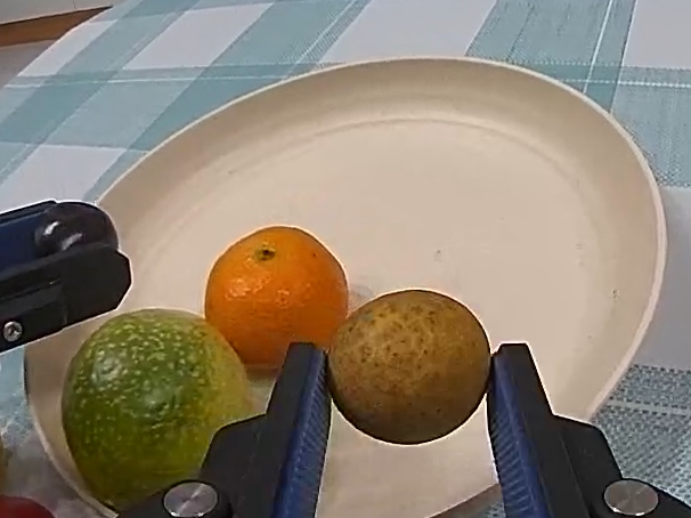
**Question:** Determine the distance from the plate near <484, 183> to the speckled brown fruit near <407, 363>. Roughly is fine. Say it as you would aloud.
**Answer:** thirteen centimetres

**Question:** Range to the speckled brown fruit near <407, 363>? Roughly is fine. Say it as you would aloud.
**Answer:** eleven centimetres

**Question:** Teleop here, how wide is the speckled brown fruit near <407, 363> so I can set the jaws? Roughly is fine. Say it as you would aloud.
**Answer:** three centimetres

